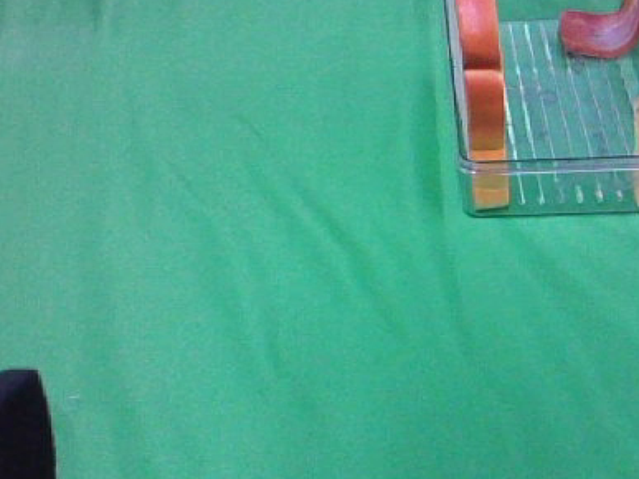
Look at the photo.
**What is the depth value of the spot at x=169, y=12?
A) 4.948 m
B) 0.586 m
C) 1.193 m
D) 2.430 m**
B

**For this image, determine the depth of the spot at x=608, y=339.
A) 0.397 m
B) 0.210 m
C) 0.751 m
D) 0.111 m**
A

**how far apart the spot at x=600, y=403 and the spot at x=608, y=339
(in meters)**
0.036 m

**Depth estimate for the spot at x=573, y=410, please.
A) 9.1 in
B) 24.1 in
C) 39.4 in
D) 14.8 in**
D

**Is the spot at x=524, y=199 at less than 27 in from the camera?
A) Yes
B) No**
A

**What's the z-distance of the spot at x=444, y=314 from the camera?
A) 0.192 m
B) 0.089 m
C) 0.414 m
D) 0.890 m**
C

